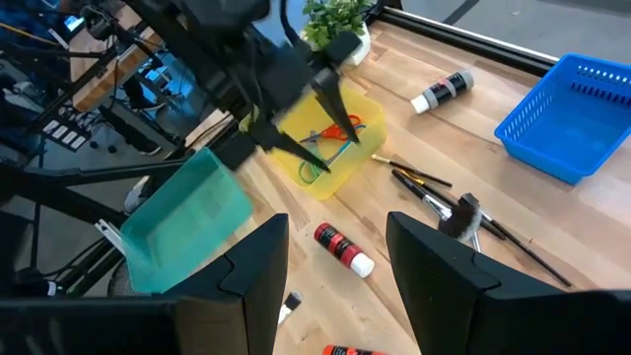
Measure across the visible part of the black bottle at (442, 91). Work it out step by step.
Physical span ≈ 9.9 cm
Edge pixels: (414, 107), (471, 76)
Span in pixels = √((471 - 414)² + (107 - 76)²) = 65 px
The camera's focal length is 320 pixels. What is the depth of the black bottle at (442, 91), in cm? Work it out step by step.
Depth = focal length · physical span / span in pixels = 320 · 9.9 / 65 = 48.7 cm
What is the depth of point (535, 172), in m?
0.420
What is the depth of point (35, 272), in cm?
69.4
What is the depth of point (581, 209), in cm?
37.7
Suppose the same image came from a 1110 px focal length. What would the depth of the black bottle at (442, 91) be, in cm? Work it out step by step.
Depth = focal length · physical span / span in pixels = 1110 · 9.9 / 65 = 169.1 cm
